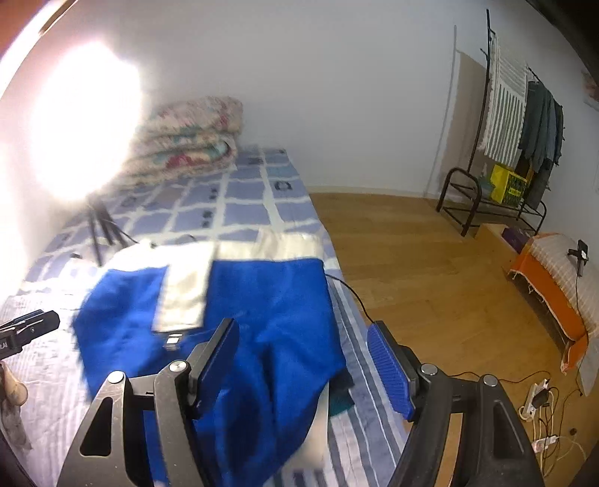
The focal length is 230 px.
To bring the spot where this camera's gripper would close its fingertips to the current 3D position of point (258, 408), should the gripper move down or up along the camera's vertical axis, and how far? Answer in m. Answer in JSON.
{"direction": "down", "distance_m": 0.101}

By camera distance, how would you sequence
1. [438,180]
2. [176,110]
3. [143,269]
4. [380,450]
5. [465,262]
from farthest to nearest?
1. [438,180]
2. [465,262]
3. [176,110]
4. [143,269]
5. [380,450]

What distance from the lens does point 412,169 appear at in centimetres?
158.3

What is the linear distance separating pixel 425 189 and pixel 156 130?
1.96 metres

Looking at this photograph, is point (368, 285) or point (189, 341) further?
point (368, 285)

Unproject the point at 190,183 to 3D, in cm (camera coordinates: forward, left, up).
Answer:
(79.6, 42.7, 29.8)

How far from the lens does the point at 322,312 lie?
0.791 ft

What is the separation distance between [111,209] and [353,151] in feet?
4.78

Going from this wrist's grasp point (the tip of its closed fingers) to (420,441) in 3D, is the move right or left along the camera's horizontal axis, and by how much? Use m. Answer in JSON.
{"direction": "right", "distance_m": 0.033}

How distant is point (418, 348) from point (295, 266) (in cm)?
66.6

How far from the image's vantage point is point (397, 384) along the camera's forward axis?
76 millimetres

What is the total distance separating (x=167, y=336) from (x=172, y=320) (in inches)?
0.90

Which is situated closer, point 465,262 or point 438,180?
point 465,262

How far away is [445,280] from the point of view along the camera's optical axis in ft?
3.25

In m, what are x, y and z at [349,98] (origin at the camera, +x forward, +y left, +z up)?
(1.179, -0.322, 1.029)

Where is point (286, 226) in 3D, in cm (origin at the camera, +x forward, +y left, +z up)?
(61.3, 3.5, 8.9)

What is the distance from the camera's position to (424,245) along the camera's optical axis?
47.29 inches

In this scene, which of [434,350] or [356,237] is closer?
[434,350]

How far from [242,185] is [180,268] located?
0.59 metres

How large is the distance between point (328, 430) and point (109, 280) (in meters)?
0.36

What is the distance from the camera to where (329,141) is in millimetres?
1361

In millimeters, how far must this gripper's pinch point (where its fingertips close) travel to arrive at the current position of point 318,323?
108

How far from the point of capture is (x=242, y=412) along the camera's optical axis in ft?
0.58

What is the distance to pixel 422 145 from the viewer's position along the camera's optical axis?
56.83 inches

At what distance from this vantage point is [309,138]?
1328 mm

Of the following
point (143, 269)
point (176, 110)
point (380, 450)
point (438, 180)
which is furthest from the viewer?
point (438, 180)

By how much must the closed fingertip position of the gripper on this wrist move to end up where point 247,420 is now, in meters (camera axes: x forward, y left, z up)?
(0.044, 0.050, -0.112)
